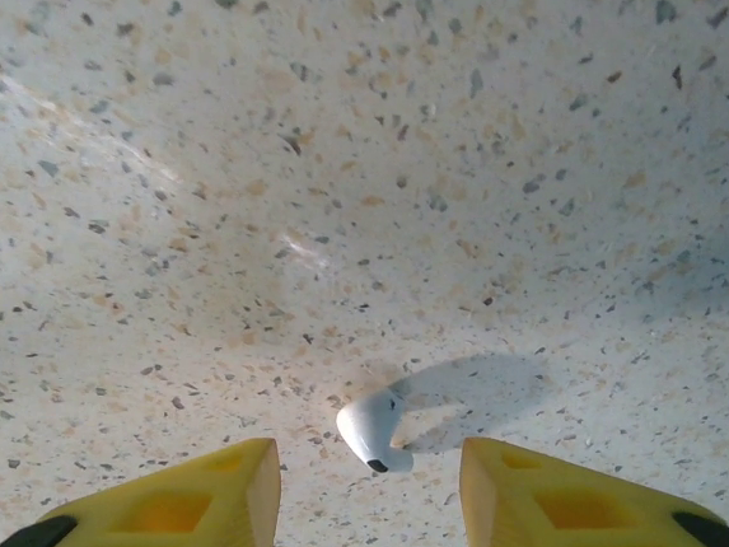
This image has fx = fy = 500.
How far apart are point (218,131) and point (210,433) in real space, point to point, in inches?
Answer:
Roughly 3.0 inches.
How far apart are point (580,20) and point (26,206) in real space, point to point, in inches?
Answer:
Roughly 3.9 inches.
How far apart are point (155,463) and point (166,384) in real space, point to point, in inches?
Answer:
Roughly 1.1 inches.
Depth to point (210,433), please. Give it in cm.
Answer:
Roughly 12.3 centimetres.
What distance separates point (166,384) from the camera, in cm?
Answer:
Roughly 11.3 centimetres.
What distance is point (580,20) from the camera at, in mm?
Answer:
Roughly 81 millimetres.
